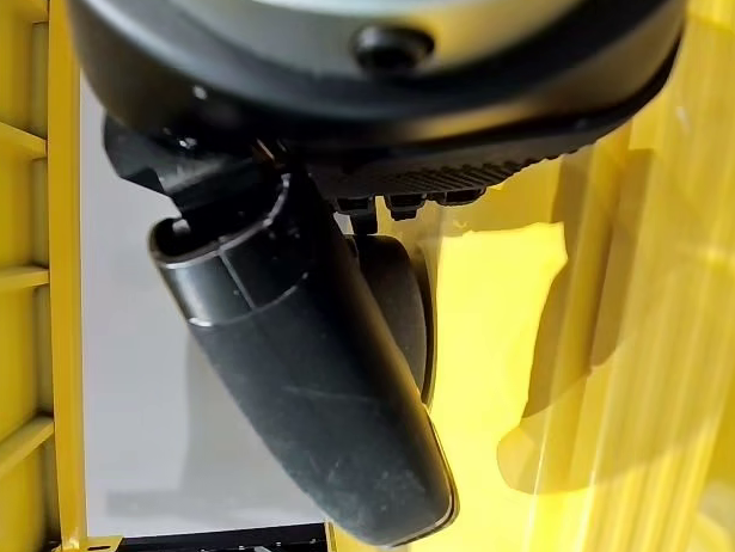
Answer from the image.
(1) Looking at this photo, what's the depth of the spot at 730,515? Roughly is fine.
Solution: 130 millimeters
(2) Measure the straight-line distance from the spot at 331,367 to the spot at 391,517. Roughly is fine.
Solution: 41 millimeters
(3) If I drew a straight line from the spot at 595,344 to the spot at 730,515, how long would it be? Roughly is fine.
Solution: 104 millimeters
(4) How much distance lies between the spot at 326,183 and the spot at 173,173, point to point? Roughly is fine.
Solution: 30 millimeters
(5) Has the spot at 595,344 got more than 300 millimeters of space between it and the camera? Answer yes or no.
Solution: no
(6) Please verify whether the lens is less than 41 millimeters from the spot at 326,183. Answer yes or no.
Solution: no
